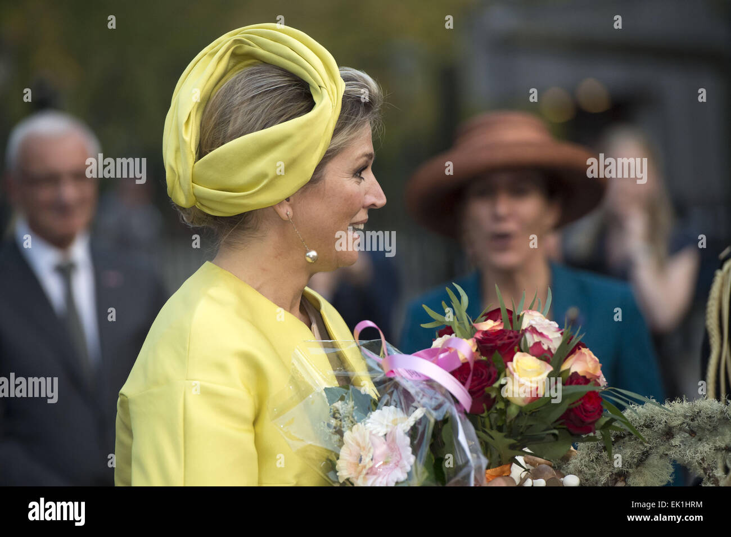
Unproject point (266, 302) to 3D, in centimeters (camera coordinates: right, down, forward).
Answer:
(-29, 10, 243)

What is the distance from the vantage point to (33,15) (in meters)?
8.38

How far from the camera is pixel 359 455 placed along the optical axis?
202 cm

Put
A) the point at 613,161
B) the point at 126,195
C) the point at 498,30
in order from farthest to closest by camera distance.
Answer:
the point at 498,30, the point at 126,195, the point at 613,161

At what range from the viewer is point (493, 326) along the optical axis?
2256mm

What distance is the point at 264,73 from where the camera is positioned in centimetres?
240

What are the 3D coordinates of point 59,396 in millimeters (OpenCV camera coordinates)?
(-1608, 673, 4387)

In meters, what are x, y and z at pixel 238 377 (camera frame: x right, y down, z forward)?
(-0.33, 0.28, 2.16)

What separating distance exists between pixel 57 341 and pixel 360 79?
2715 mm

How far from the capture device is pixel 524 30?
11.0 m

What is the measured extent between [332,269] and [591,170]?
8.04 ft

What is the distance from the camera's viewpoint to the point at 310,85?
237cm

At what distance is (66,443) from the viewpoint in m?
4.36

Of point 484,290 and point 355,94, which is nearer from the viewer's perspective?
point 355,94

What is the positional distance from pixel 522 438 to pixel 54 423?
9.77 ft

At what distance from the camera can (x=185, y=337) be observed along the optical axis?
2.21m

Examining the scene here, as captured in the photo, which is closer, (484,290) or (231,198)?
(231,198)

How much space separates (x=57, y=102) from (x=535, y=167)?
495 centimetres

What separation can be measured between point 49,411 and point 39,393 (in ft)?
0.38

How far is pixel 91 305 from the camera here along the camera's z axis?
478 cm

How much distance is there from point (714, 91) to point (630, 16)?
1.60 meters

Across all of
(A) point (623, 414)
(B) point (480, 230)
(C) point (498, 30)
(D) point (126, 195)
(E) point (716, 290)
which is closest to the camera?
(A) point (623, 414)

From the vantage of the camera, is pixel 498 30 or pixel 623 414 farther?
pixel 498 30
